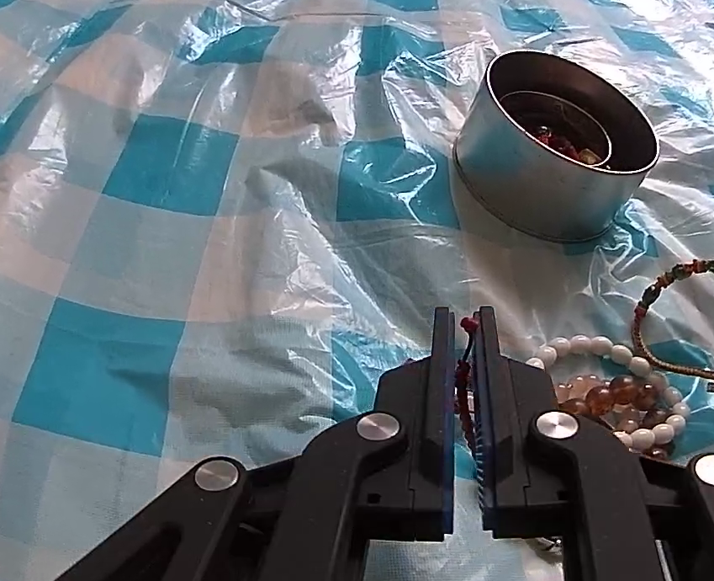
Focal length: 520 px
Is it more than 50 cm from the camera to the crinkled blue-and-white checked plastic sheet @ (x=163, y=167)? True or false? False.
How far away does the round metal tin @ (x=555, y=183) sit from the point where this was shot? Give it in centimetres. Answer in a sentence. It's roughly 21.3 cm from the lens.
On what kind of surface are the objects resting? The objects are resting on a shiny, wrinkled covering with a blue-and-white checked pattern.
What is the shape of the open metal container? The open metal container is round, with a cylindrical side.
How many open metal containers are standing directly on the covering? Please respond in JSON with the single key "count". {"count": 1}
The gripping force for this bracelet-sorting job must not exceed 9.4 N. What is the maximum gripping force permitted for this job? The maximum gripping force permitted for this job is 9.4 N.
